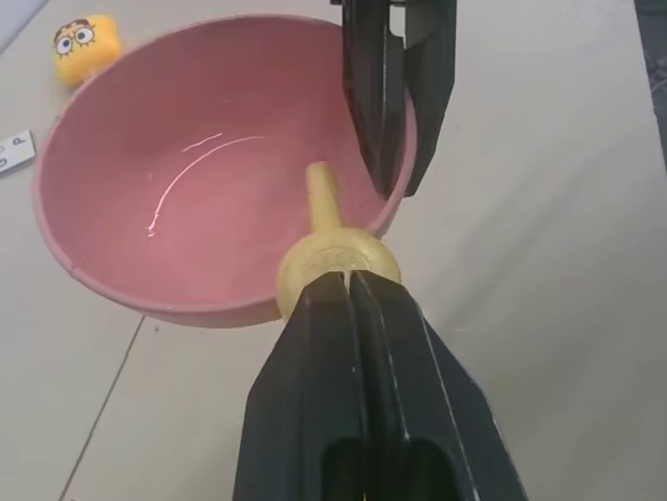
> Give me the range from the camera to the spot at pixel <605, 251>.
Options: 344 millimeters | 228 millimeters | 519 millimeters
344 millimeters
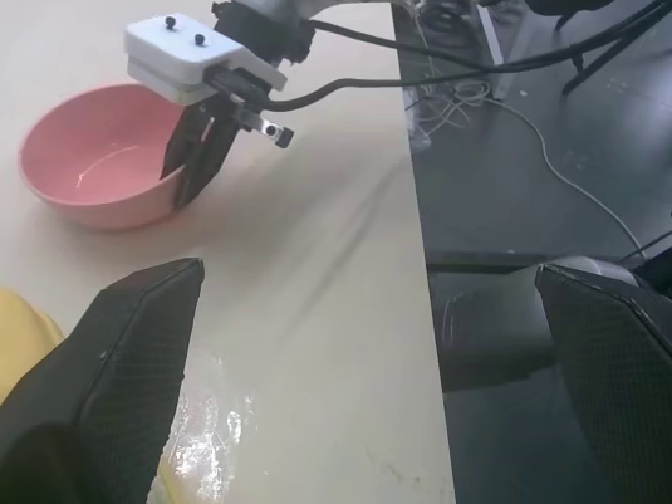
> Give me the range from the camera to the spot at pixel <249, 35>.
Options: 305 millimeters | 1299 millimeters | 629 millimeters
305 millimeters
